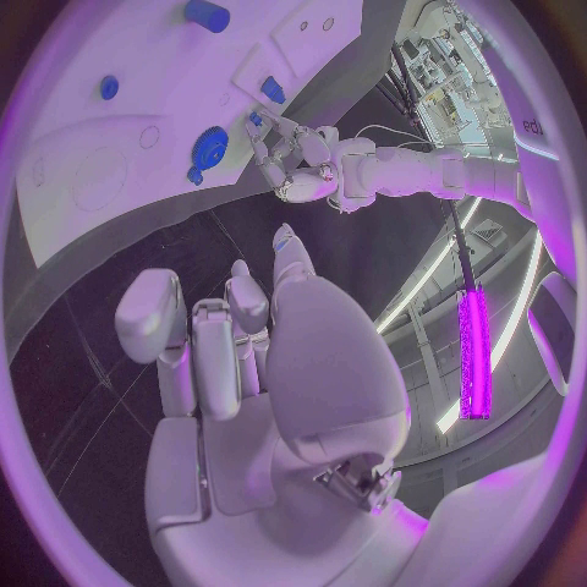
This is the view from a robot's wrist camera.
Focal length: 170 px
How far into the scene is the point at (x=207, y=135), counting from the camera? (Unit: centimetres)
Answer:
That's 16.9 cm.
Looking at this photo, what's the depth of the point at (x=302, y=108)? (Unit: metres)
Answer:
It's roughly 0.291 m from the lens.
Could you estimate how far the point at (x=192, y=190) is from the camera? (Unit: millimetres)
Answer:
The point at (x=192, y=190) sits about 247 mm away.
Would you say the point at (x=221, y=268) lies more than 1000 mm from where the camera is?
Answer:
No
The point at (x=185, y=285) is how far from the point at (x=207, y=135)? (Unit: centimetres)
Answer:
Around 62.9 cm, point to point.
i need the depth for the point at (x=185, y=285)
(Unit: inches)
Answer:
Looks like 26.2 in.
